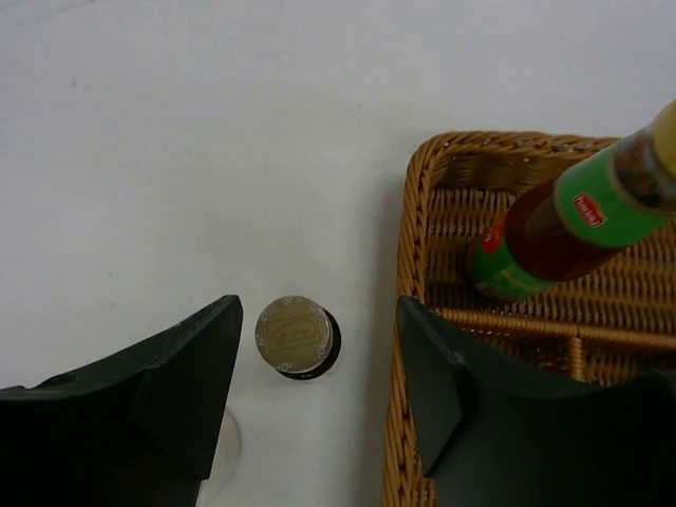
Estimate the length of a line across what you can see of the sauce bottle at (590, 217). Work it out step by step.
Real size ≈ 4.2 cm
Opposite edges: (563, 173), (613, 255)
Size in the image = sqrt((613 - 563)^2 + (255 - 173)^2) = 96 px
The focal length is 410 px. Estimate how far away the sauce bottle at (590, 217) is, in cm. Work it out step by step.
Distance from the camera = focal length * real size / size in the image = 410 * 4.2 / 96 = 17.9 cm
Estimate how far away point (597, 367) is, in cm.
28.6
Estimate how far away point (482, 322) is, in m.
0.241
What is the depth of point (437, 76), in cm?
35.5
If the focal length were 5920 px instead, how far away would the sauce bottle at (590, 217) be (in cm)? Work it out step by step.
Distance from the camera = focal length * real size / size in the image = 5920 * 4.2 / 96 = 259.0 cm
